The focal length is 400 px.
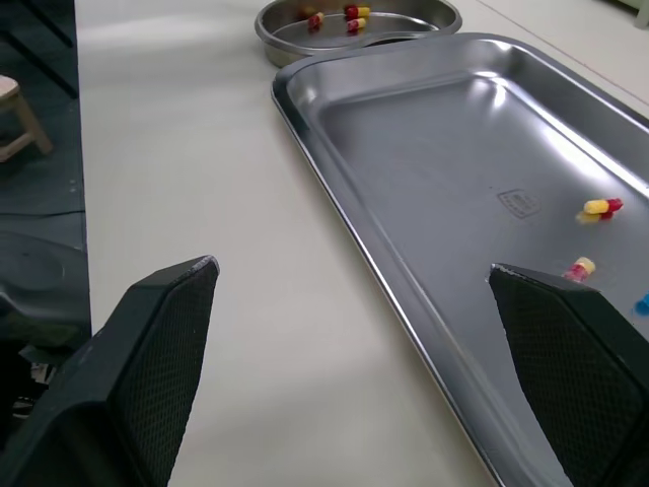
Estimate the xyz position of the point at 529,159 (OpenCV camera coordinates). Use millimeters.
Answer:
(133, -56, 255)

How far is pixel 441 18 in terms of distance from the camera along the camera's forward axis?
342 millimetres

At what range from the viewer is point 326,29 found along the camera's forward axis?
0.351 metres

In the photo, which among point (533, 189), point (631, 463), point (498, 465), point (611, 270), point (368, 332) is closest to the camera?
point (631, 463)

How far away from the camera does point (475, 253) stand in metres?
0.205

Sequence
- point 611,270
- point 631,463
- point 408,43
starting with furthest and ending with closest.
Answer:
point 408,43, point 611,270, point 631,463

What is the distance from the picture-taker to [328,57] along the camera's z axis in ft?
0.912

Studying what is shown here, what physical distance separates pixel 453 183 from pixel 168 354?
8.10 inches

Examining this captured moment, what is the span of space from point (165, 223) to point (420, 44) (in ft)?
0.742

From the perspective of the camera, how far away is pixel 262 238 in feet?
0.660

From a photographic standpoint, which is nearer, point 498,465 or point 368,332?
point 498,465

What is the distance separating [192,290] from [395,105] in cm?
24.5

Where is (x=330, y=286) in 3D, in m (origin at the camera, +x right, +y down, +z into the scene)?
(0.002, 0.019, 0.184)

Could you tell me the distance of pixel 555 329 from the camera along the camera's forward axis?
0.074m

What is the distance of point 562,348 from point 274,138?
0.213 meters

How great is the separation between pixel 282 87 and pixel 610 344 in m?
0.239

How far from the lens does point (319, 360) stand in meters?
0.162

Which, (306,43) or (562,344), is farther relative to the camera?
(306,43)

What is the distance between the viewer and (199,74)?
29.8cm

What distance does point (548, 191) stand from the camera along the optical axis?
238mm

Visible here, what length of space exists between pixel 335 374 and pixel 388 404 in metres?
0.023

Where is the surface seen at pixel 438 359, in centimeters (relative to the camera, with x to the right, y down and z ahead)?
(4.0, 4.0, 14.1)

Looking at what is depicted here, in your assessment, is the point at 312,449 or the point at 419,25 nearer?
the point at 312,449
